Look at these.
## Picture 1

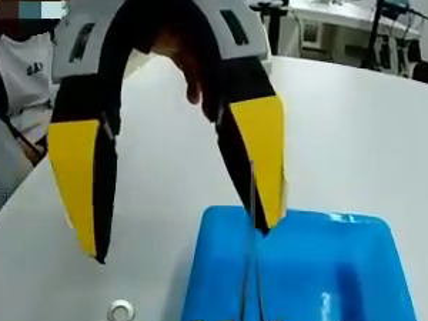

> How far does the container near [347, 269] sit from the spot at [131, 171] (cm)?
22.6 centimeters
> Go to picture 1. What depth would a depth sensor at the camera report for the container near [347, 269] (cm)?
19.3 centimeters
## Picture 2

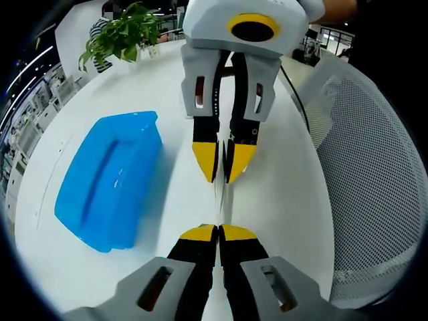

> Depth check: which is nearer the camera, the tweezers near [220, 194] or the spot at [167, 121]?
The tweezers near [220, 194]
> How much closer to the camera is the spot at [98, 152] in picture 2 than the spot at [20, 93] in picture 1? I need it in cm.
50.1 centimeters
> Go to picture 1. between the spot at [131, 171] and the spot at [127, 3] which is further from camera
The spot at [131, 171]
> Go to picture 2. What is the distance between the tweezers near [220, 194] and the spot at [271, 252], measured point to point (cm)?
8.5 centimeters
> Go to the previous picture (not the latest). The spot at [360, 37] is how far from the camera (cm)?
235.9 centimeters
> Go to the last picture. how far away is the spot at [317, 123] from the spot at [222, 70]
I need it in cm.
23.8 centimeters
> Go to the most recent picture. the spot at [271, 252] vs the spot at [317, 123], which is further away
The spot at [317, 123]
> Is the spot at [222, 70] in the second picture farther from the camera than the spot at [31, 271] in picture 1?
Nope
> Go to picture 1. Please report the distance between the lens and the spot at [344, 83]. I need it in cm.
54.3 centimeters
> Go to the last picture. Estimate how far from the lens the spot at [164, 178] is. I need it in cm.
16.4 centimeters
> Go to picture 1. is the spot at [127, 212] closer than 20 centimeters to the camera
Nope
